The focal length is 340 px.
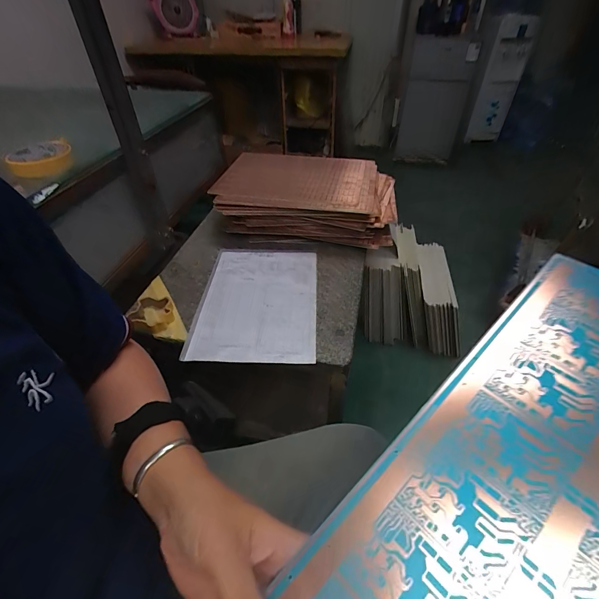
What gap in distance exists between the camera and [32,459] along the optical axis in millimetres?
197

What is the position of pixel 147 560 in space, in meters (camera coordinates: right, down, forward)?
(-0.125, 0.215, 0.277)

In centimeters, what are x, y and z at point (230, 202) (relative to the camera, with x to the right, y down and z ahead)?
(-14.8, -20.8, 72.0)

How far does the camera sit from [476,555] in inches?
7.71

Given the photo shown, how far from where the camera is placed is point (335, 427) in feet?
1.723

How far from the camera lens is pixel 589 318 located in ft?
0.898

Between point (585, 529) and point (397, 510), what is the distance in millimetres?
104

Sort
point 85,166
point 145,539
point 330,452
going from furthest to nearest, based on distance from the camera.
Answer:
point 85,166
point 330,452
point 145,539

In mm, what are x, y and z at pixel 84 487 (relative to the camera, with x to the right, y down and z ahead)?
(-154, 134, 240)

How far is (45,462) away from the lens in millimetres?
205

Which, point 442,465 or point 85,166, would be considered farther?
point 85,166

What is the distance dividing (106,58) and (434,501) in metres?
0.659

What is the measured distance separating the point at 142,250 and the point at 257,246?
248 mm

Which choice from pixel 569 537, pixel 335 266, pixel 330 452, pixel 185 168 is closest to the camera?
pixel 569 537

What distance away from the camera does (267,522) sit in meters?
0.220

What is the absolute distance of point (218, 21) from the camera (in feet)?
6.857

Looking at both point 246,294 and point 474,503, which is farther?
point 246,294

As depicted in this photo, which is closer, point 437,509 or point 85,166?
point 437,509

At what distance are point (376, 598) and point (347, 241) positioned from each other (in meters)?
0.638

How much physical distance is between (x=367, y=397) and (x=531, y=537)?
1.081 metres

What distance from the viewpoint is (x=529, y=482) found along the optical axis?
21.3 cm

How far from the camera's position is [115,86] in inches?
19.76

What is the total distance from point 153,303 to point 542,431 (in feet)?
1.939
